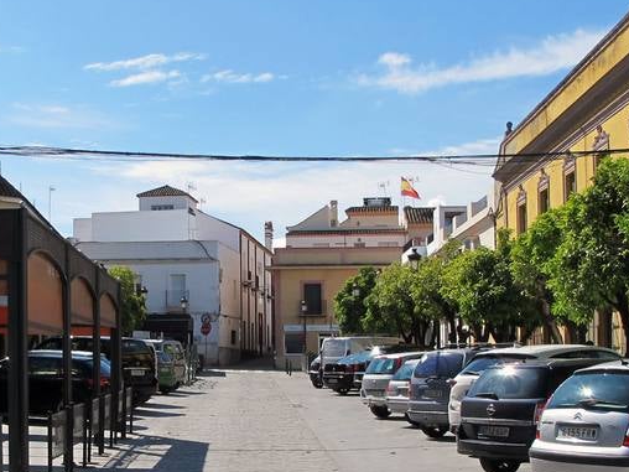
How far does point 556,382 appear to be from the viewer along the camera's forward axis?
48.6 ft

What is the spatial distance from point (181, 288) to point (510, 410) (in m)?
65.0

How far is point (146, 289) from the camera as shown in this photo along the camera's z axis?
78.2 meters

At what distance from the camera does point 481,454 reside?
14.6m

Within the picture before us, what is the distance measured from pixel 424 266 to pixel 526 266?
14831 millimetres

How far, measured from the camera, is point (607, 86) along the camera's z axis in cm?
3132

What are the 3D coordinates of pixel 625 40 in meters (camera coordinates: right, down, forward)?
(7.63, -4.75, 29.92)

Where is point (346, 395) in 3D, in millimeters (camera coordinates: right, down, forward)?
(1085, 5524, 39827)

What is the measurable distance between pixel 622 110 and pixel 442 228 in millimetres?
35226

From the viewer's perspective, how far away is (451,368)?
21890 mm

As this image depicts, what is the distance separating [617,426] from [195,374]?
45.5m

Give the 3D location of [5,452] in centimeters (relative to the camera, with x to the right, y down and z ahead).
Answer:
(-338, 236, 1231)

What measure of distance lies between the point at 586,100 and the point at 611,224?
572 inches

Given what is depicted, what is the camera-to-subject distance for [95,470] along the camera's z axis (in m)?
16.0

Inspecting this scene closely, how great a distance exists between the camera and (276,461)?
1801cm

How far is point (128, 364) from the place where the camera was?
30.5 metres

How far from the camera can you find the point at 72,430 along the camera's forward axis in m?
15.4

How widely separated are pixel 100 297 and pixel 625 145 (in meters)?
14.7
